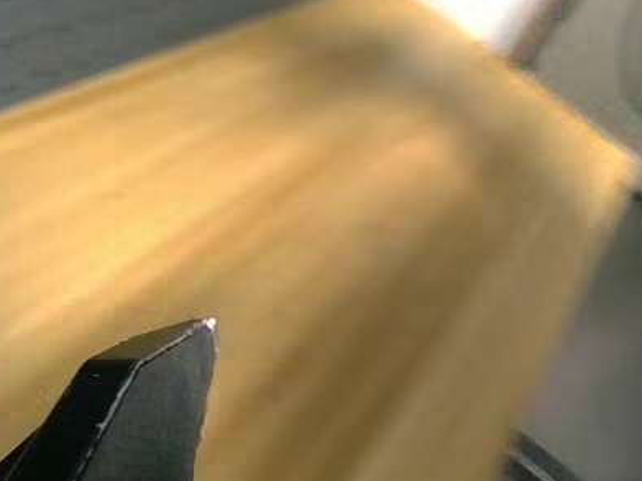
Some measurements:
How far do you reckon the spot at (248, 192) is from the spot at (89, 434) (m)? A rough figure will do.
0.27m

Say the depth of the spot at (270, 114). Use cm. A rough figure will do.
39cm

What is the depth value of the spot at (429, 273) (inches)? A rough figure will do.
13in

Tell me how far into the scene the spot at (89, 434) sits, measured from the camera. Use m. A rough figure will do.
0.07m

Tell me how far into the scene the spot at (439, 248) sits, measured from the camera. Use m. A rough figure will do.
0.36m

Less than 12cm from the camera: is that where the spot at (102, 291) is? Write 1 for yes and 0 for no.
0

